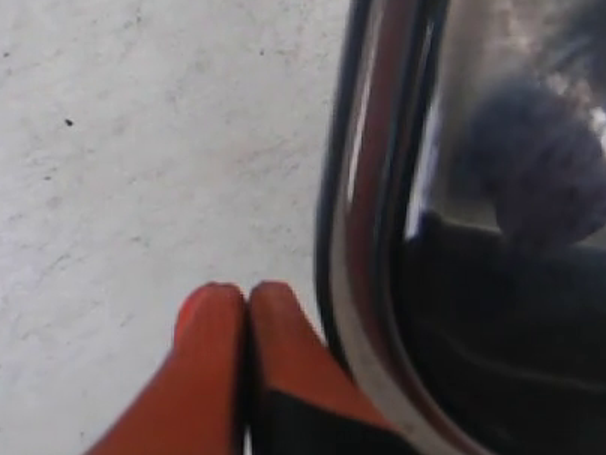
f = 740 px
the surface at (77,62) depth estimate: 0.154 meters
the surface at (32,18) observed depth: 0.151 meters
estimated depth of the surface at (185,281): 0.171 meters
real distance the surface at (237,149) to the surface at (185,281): 0.033 meters
